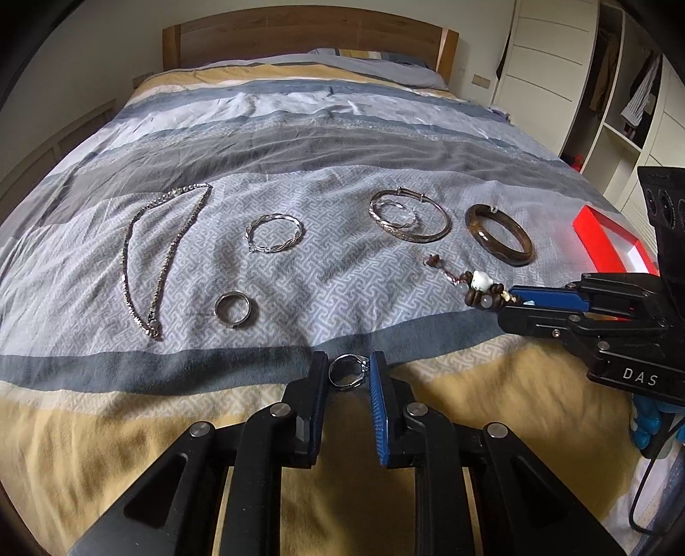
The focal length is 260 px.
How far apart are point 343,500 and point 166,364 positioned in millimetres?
102

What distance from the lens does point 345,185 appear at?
222 mm

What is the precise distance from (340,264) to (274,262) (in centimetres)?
4.0

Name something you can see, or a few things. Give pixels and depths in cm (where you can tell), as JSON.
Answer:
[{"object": "red box", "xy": [607, 243]}, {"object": "striped bedspread", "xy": [321, 141], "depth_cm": 28.8}, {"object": "beaded bracelet", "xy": [479, 290]}, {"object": "band ring", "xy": [232, 305]}, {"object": "twisted bangle", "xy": [274, 233]}, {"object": "silver chain", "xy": [162, 256]}]

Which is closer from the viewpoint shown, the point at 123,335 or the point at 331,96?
the point at 123,335

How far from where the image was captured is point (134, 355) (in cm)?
10.2

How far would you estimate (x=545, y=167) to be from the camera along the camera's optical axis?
45.2 cm

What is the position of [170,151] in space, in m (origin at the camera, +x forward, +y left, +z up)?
(0.258, 0.240, 0.189)

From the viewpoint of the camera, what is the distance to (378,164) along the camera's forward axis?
0.262 meters

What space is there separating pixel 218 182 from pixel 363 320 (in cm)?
18.8

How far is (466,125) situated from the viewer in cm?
54.8

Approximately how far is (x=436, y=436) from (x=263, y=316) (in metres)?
0.100

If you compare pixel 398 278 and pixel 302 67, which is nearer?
pixel 398 278

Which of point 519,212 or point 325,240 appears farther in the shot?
point 519,212

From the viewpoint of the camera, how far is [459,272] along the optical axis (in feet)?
0.549

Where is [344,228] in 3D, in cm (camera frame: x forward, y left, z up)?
(18.1, 0.3, 4.4)

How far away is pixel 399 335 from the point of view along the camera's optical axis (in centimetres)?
13.3

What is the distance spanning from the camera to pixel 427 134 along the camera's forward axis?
39.6 centimetres
